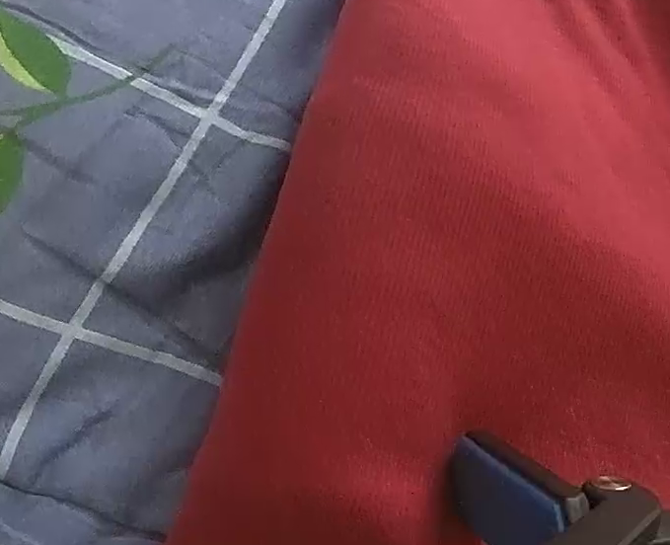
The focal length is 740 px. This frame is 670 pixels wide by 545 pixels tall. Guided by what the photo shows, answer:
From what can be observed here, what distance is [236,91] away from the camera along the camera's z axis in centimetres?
19.5

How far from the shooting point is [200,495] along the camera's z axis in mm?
147

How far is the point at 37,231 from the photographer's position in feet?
0.542

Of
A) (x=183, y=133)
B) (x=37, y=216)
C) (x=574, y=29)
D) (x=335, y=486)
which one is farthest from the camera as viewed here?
(x=574, y=29)

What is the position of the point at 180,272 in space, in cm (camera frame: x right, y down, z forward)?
(-3.8, 0.0, 18.0)

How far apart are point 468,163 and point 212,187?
65 millimetres

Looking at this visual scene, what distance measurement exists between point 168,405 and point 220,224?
0.155 ft

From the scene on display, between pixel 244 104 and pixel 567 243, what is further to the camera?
pixel 244 104

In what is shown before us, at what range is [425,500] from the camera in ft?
0.487

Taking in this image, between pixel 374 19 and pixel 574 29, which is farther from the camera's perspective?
pixel 574 29

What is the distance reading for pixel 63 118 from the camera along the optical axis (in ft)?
0.562

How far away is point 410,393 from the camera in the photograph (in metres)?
0.153

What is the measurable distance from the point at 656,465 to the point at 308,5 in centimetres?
16.2

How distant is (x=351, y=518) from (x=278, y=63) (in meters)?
0.124

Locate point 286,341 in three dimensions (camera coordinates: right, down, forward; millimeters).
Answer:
(-10, 14, 153)

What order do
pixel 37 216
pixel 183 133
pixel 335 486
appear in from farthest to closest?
1. pixel 183 133
2. pixel 37 216
3. pixel 335 486

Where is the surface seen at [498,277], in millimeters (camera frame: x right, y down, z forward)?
(37, 1, 165)

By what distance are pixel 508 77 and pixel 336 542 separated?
0.122 m

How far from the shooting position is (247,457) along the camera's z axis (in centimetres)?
14.7

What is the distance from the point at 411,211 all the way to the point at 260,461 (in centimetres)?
6.3

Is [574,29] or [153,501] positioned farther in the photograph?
[574,29]

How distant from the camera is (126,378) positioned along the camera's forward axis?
6.72 inches

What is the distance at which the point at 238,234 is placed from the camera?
188mm
